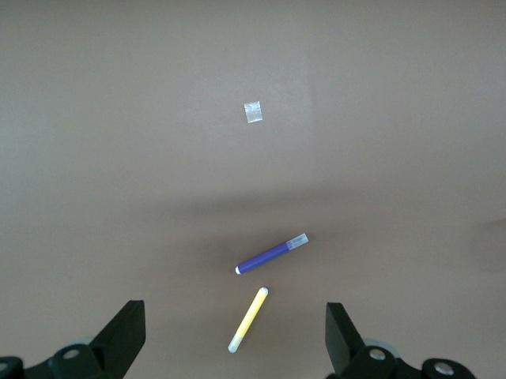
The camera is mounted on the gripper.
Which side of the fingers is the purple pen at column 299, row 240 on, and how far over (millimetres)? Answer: 83 millimetres to the right
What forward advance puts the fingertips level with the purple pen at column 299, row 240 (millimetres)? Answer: 347 millimetres
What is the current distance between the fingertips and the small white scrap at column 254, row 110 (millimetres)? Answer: 370 millimetres
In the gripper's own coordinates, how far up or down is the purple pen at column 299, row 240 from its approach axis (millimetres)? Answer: 48 millimetres down
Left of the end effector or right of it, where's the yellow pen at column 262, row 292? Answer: right
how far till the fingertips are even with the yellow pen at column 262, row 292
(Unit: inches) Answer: 13.6 inches
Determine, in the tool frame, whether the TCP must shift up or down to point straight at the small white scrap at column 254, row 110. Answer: up
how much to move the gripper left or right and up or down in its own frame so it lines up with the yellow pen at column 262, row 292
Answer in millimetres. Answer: 22 millimetres to the right; 139 millimetres down
